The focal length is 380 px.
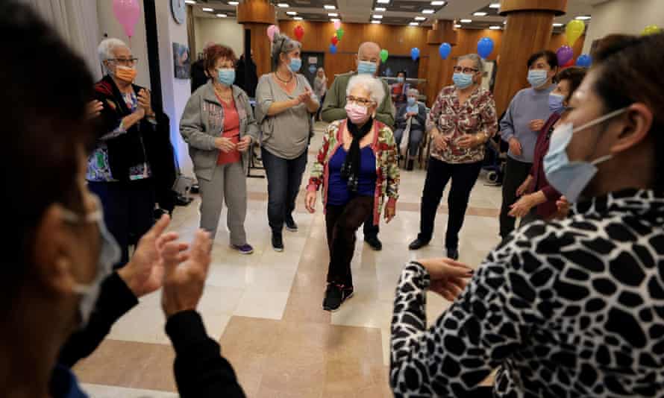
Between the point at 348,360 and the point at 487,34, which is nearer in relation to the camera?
the point at 348,360

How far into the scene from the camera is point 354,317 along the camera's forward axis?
8.31 ft

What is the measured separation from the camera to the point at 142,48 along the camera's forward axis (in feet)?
12.7

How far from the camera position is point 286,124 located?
3.08m

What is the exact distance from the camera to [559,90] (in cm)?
271

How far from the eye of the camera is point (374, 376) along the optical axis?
2.05 metres

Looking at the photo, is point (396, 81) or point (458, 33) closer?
point (396, 81)

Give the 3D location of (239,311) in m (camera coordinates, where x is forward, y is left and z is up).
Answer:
(2.51, 0.61, -0.74)

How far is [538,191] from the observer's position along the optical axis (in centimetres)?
241

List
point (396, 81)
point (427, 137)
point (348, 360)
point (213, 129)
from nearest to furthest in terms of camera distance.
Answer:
point (348, 360) → point (213, 129) → point (427, 137) → point (396, 81)

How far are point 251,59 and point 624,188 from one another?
730 cm

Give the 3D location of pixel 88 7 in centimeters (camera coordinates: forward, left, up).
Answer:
(335, 213, 168)

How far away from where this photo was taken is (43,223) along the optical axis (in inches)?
17.8

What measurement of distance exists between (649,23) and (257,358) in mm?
8857

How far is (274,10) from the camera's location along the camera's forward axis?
948 cm

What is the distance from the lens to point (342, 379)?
2014 millimetres

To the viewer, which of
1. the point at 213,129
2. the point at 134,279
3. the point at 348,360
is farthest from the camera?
the point at 213,129

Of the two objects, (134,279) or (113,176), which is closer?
(134,279)

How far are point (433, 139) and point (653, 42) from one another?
8.24 ft

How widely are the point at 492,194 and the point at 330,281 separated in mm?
3742

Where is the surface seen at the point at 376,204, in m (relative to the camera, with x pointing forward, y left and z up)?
(2.59, -0.30, -0.04)

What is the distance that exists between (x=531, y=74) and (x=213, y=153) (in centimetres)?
262

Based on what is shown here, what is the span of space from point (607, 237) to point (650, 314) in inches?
5.4
